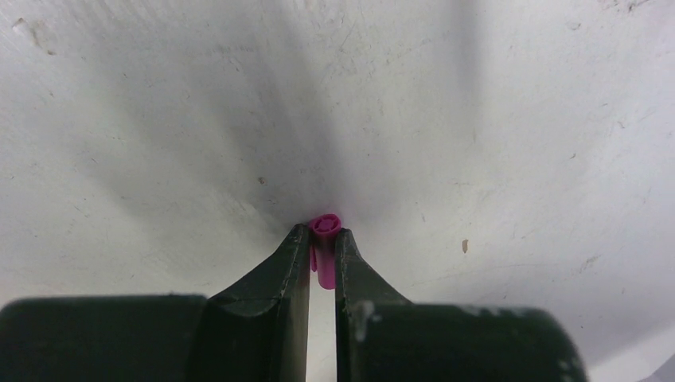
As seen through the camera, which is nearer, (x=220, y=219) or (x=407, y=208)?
(x=220, y=219)

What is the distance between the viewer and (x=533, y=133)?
148 mm

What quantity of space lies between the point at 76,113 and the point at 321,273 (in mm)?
94

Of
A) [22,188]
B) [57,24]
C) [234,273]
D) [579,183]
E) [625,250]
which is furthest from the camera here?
[625,250]

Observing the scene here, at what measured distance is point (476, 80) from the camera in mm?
124

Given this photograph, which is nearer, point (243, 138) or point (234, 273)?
point (243, 138)

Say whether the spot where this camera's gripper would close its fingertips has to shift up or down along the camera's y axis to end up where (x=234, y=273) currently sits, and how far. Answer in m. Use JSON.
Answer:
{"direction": "down", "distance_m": 0.019}

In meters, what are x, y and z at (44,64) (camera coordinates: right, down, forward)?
(-0.075, -0.034, 0.087)

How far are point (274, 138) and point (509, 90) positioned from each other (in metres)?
0.090

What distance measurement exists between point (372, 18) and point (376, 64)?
0.046ft

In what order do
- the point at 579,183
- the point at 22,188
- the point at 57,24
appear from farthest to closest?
the point at 579,183, the point at 22,188, the point at 57,24

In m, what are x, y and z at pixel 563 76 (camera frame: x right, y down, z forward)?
(0.089, -0.046, 0.133)

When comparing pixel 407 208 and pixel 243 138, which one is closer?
pixel 243 138

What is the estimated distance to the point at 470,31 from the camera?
0.111 m

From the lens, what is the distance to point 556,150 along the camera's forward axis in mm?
160

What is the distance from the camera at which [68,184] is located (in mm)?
109

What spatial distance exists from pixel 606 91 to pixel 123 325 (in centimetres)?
18.4

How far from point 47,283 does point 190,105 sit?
97 mm

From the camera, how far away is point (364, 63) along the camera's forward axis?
10.9 centimetres

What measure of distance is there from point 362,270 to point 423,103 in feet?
0.219

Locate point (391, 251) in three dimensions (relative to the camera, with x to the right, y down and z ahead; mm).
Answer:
(29, 29, 177)

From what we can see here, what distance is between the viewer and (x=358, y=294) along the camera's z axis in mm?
77

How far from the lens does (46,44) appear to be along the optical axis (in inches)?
3.34

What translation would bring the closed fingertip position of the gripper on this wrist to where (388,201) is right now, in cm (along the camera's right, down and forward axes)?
(2.8, -1.4, 0.3)

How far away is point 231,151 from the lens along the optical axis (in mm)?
117

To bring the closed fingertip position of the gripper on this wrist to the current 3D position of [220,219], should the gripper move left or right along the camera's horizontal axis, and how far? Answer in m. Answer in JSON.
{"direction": "left", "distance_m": 0.040}

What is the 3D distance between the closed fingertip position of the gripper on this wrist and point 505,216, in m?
0.103
